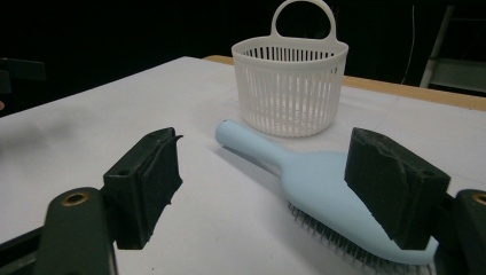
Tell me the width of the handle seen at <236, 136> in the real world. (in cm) 2.3cm
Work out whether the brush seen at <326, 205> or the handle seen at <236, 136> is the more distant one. the handle
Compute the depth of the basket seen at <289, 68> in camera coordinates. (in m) 0.237m
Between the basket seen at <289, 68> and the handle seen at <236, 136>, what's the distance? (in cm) 8.6cm
